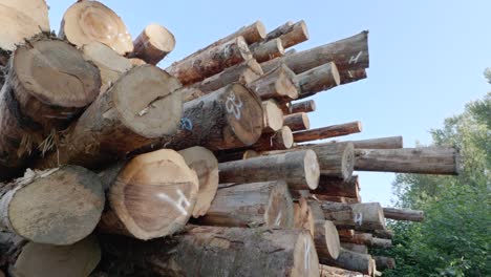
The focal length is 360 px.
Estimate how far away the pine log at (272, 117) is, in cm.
332.0
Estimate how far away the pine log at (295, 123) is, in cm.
489.8
